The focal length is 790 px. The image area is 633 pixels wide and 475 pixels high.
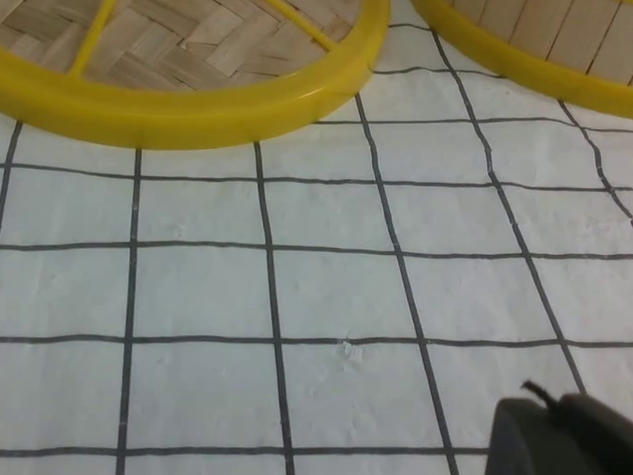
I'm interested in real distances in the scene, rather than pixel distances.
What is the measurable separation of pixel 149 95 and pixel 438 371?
152 millimetres

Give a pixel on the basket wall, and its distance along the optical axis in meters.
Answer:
(584, 18), 0.358 meters

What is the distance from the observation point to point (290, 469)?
22.4 centimetres

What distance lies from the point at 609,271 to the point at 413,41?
15.6 centimetres

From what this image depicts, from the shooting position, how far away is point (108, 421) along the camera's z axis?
0.224m

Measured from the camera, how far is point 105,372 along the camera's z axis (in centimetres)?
23.5

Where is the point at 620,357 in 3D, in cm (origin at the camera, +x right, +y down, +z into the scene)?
(10.0, 4.0, 27.6)

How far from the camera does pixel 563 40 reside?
1.208 feet

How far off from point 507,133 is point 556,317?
103 millimetres

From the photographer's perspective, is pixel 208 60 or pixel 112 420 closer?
pixel 112 420

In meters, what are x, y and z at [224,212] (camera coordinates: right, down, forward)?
(-0.034, -0.009, 0.293)

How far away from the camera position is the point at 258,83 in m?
0.331

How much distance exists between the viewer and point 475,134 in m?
0.353

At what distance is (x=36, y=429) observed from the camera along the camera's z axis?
218mm

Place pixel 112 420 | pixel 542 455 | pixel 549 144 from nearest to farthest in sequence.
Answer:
pixel 542 455 < pixel 112 420 < pixel 549 144

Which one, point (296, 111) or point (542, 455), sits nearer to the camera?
point (542, 455)

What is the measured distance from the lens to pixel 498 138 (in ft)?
1.162

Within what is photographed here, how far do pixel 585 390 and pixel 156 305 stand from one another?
0.141 meters

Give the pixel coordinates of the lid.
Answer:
(147, 36)
